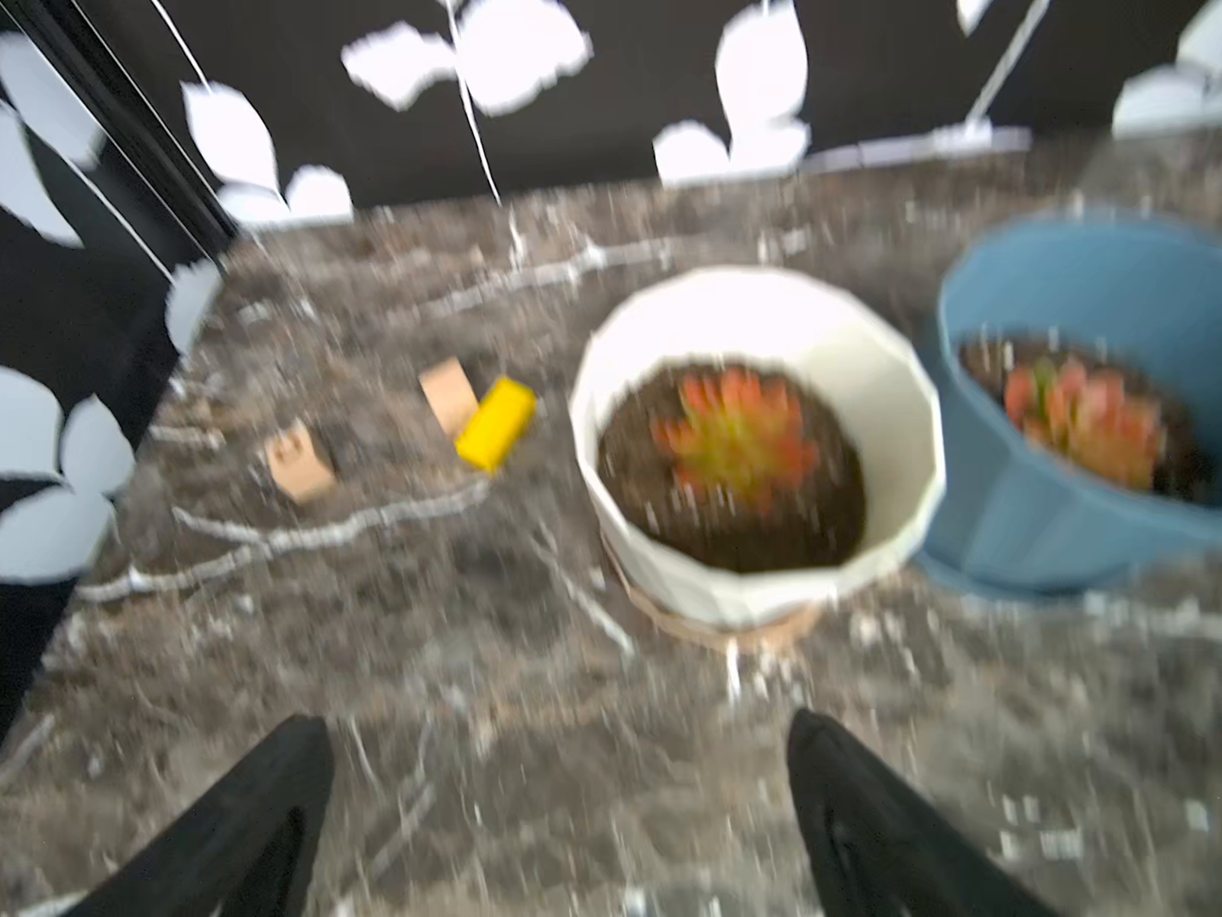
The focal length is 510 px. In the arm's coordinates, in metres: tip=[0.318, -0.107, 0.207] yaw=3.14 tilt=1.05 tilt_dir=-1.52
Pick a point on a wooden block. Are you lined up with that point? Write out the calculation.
Wooden block: at (302, 475)
Going straight down, the gripper lands at: (595, 777)
Error right in the picture ≈ -0.184 m
Error up in the picture ≈ 0.160 m
Picture right, in the arm's axes = (cos(yaw), sin(yaw)) = (cos(3.14), sin(3.14)) = (-1.000, 0.002)
Picture up, in the arm's axes = (-sin(yaw), cos(yaw)) = (-0.002, -1.000)
Move = error right · picture right + error up · picture up = -0.184 · (-1.000, 0.002) + 0.160 · (-0.002, -1.000) = (0.184, -0.160) m
Target = tip + move = (0.318, -0.107) + (0.184, -0.160) = (0.502, -0.267) m
Distance to move = √(0.184² + (-0.160)²) = 0.244 m
Lined up (within 0.02 m)? 0.244 ≥ 0.02, so no
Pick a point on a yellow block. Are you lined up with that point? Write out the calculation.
Yellow block: at (505, 412)
Going straight down, the gripper lands at: (595, 777)
Error right in the picture ≈ -0.051 m
Error up in the picture ≈ 0.199 m
Picture right, in the arm's axes = (cos(yaw), sin(yaw)) = (cos(3.14), sin(3.14)) = (-1.000, 0.002)
Picture up, in the arm's axes = (-sin(yaw), cos(yaw)) = (-0.002, -1.000)
Move = error right · picture right + error up · picture up = -0.051 · (-1.000, 0.002) + 0.199 · (-0.002, -1.000) = (0.051, -0.199) m
Target = tip + move = (0.318, -0.107) + (0.051, -0.199) = (0.369, -0.306) m
Distance to move = √(0.051² + (-0.199)²) = 0.205 m
Lined up (within 0.02 m)? 0.205 ≥ 0.02, so no
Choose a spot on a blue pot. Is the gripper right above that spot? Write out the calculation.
Blue pot: at (1045, 529)
Going straight down, the gripper lands at: (595, 777)
Error right in the picture ≈ 0.182 m
Error up in the picture ≈ 0.072 m
Picture right, in the arm's axes = (cos(yaw), sin(yaw)) = (cos(3.14), sin(3.14)) = (-1.000, 0.002)
Picture up, in the arm's axes = (-sin(yaw), cos(yaw)) = (-0.002, -1.000)
Move = error right · picture right + error up · picture up = 0.182 · (-1.000, 0.002) + 0.072 · (-0.002, -1.000) = (-0.182, -0.072) m
Target = tip + move = (0.318, -0.107) + (-0.182, -0.072) = (0.136, -0.179) m
Distance to move = √((-0.182)² + (-0.072)²) = 0.196 m
Lined up (within 0.02 m)? 0.196 ≥ 0.02, so no
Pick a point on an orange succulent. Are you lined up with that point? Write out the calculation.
Orange succulent: at (734, 444)
Going straight down, the gripper lands at: (595, 777)
Error right in the picture ≈ 0.068 m
Error up in the picture ≈ 0.109 m
Picture right, in the arm's axes = (cos(yaw), sin(yaw)) = (cos(3.14), sin(3.14)) = (-1.000, 0.002)
Picture up, in the arm's axes = (-sin(yaw), cos(yaw)) = (-0.002, -1.000)
Move = error right · picture right + error up · picture up = 0.068 · (-1.000, 0.002) + 0.109 · (-0.002, -1.000) = (-0.068, -0.109) m
Target = tip + move = (0.318, -0.107) + (-0.068, -0.109) = (0.250, -0.216) m
Distance to move = √((-0.068)² + (-0.109)²) = 0.128 m
Lined up (within 0.02 m)? 0.128 ≥ 0.02, so no
